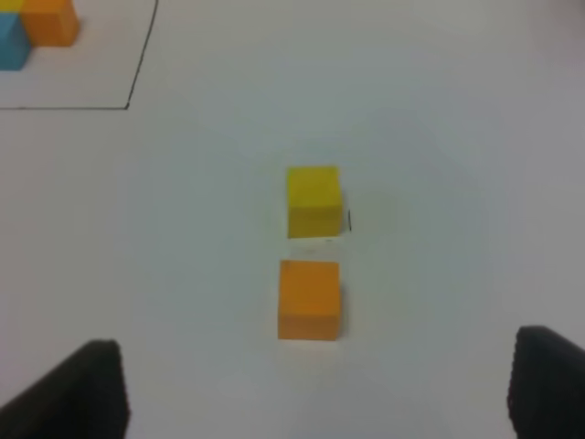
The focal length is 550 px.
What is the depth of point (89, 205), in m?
0.45
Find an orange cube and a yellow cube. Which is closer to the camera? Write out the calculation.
Orange cube: at (309, 298), depth ~ 35.6 cm
Yellow cube: at (313, 200), depth ~ 40.3 cm
Comparison: 35.6 < 40.3
Closer: orange cube
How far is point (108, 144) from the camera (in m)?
0.49
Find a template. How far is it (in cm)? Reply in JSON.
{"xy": [42, 26], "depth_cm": 55.2}
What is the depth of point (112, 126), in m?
0.51
